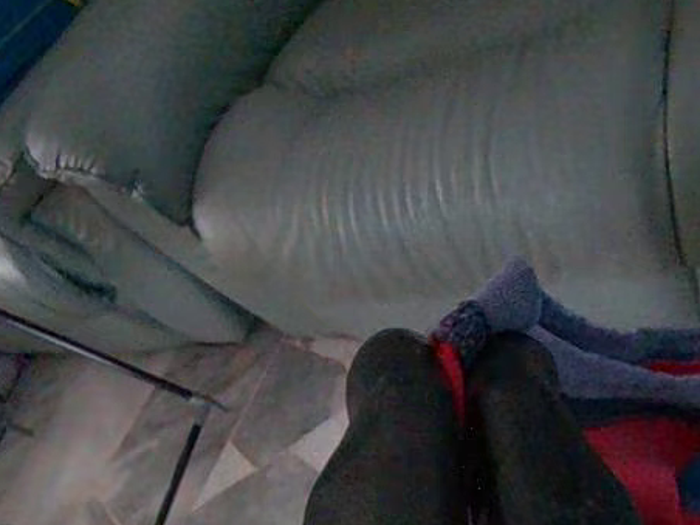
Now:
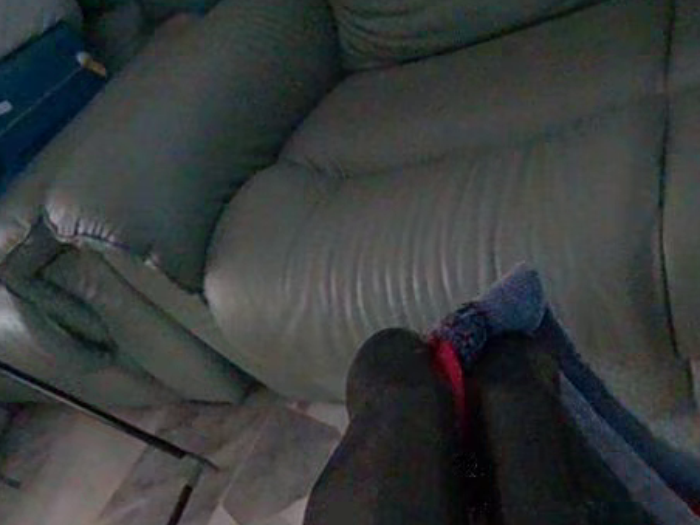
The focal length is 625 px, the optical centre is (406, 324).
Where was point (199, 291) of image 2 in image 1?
[189, 224]
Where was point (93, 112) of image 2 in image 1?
[67, 41]
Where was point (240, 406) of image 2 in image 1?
[244, 346]
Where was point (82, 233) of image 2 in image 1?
[64, 166]
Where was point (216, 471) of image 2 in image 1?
[223, 410]
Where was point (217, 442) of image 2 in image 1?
[223, 382]
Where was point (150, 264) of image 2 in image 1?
[137, 196]
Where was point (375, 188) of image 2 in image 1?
[364, 104]
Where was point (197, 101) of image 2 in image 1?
[174, 22]
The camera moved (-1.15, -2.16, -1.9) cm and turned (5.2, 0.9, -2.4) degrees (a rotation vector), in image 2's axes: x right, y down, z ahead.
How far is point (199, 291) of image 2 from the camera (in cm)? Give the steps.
Match in image 1: (189, 224)
Lens distortion: small
Without the rotation = (189, 224) rotated by (-5.2, -0.9, 2.4) degrees = (184, 272)
Parallax in y = 272 - 291 = -19 px
Pixels from centre = 272 - 324 = -52 px
Depth = (focal length × move down - pixels from centre × move ahead) / parallax = (625 × (-2.16) - (-52) × (-1.9)) / (-19) = (-1350 - 98.8) / (-19) = -1448.8 / (-19) = 76.3 cm
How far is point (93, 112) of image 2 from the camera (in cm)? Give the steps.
Match in image 1: (67, 41)
Lens distortion: small
Without the rotation = (67, 41) rotated by (-5.2, -0.9, 2.4) degrees = (78, 91)
Parallax in y = 91 - 112 = -21 px
Pixels from centre = 91 - 324 = -233 px
Depth = (focal length × move down - pixels from centre × move ahead) / parallax = (625 × (-2.16) - (-233) × (-1.9)) / (-21) = (-1350 - 442.7) / (-21) = -1792.7 / (-21) = 85.4 cm
